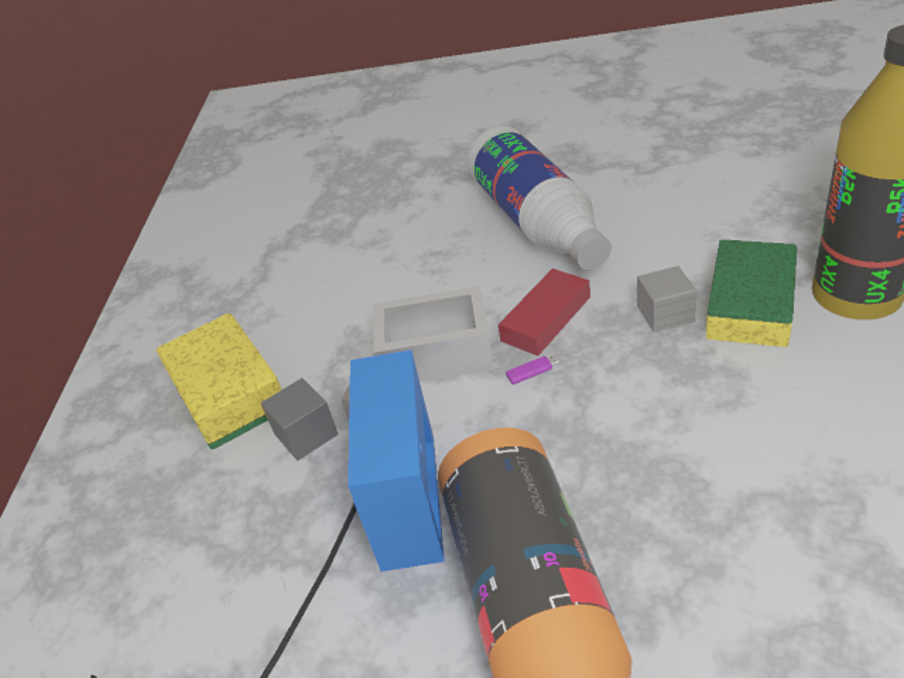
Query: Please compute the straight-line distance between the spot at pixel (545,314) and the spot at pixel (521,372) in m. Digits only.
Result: 0.053
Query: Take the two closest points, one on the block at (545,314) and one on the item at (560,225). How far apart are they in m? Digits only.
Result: 0.008
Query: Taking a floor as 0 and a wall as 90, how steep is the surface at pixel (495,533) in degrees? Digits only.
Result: 23
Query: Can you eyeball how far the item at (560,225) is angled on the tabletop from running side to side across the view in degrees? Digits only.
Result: 67
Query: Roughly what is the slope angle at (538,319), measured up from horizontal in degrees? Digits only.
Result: 0
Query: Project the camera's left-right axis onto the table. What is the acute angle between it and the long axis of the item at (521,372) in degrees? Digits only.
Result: 22
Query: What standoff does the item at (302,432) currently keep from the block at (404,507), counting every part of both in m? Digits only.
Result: 0.033
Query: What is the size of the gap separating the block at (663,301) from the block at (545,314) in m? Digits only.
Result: 0.038
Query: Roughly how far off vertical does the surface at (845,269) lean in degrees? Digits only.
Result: 0
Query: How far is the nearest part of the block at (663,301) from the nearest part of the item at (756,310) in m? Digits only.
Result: 0.009
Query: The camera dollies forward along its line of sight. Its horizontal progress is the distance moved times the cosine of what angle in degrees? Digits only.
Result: 42
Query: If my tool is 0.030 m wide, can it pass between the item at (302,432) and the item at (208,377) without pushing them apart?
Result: no
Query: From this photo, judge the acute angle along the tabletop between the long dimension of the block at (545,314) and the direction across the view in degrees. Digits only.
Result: 53
